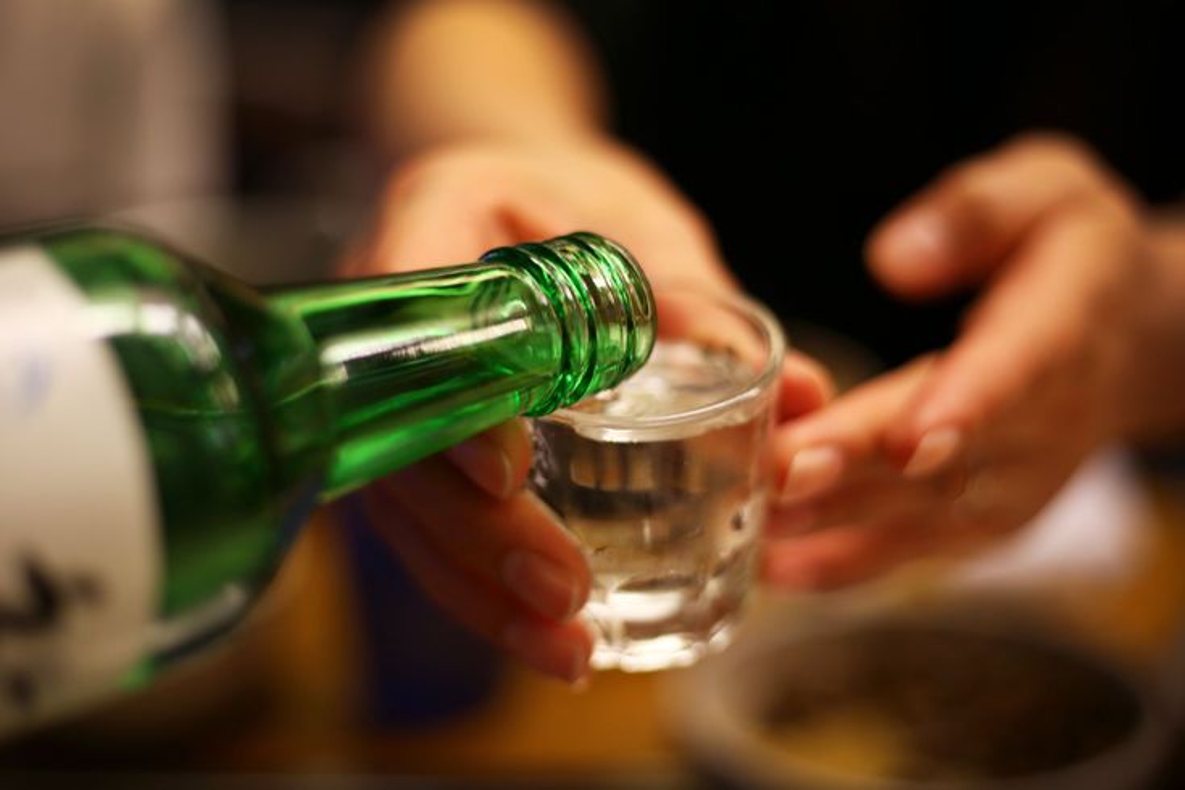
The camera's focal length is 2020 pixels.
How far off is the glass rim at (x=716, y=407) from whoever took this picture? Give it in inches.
The depth is 14.9 inches.
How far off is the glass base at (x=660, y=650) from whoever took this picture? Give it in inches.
The depth is 16.0 inches.
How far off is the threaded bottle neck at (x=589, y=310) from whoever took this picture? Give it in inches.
The depth is 14.2 inches.
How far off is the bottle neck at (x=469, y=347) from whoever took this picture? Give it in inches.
The depth is 14.0 inches.
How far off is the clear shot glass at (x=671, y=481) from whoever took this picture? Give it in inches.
The depth is 15.2 inches.
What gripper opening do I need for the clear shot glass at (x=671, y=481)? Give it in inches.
Around 1.8 inches, I'd say.
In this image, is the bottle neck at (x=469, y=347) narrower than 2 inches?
Yes.
